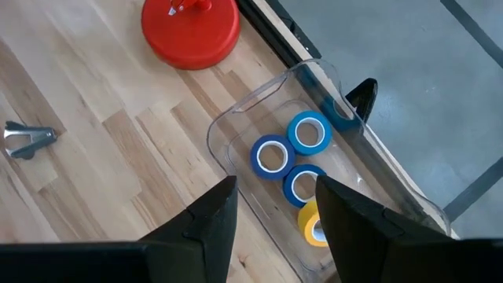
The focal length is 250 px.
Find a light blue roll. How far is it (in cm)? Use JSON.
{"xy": [310, 117], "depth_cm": 35.8}
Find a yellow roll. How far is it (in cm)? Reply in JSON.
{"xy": [308, 219], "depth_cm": 31.5}
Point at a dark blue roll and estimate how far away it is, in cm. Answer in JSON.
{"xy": [277, 141], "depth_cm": 35.0}
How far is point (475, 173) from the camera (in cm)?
125.3
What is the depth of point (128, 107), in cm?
37.7
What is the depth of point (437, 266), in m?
0.045
